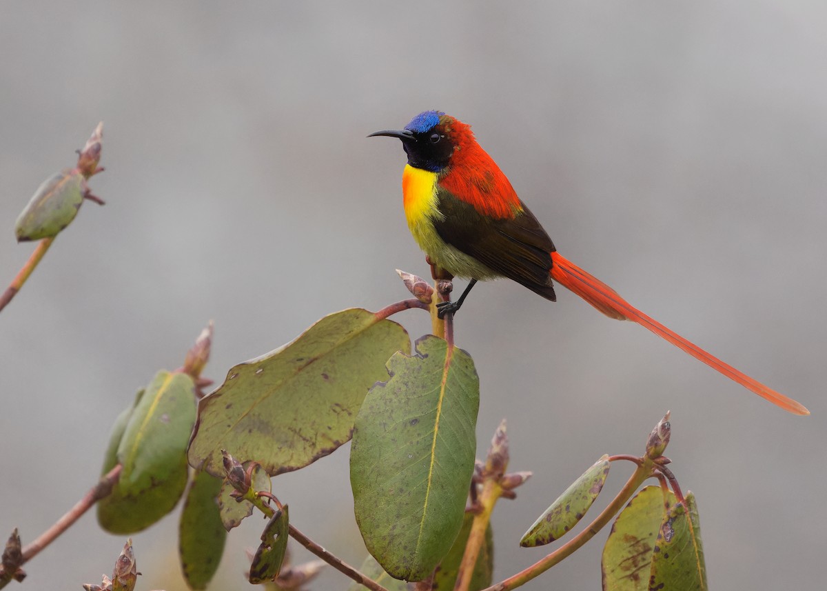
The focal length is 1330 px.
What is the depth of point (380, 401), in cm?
39.1
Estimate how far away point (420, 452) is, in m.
0.39
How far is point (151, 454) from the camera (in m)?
0.43
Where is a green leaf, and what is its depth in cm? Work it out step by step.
Location: (415, 457)
Edge pixels: (397, 578), (433, 336)
Span in pixels = √((433 - 397)² + (578 - 336)²) = 245 px
Actual span ≈ 7.1 cm
Distance from the camera = focal length · actual span / span in pixels = 1330 · 7.1 / 245 = 38.5 cm
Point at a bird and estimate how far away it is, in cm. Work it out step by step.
Location: (504, 232)
Edge pixels: (368, 136), (808, 412)
Span in pixels = √((808 - 368)² + (412 - 136)²) = 519 px
Actual span ≈ 20.0 cm
Distance from the camera = focal length · actual span / span in pixels = 1330 · 20.0 / 519 = 51.3 cm
